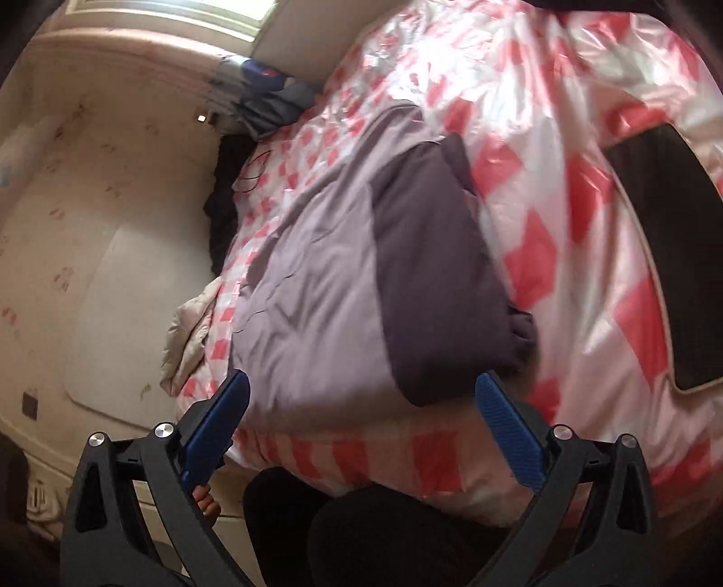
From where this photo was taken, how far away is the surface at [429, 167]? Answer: approx. 19.1 cm
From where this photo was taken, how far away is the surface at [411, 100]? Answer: approx. 38.3 cm
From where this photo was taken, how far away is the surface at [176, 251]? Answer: approx. 102.7 cm
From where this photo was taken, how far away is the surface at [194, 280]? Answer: approx. 103.8 cm
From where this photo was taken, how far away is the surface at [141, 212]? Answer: approx. 95.2 cm
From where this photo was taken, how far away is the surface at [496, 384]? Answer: approx. 9.6 cm
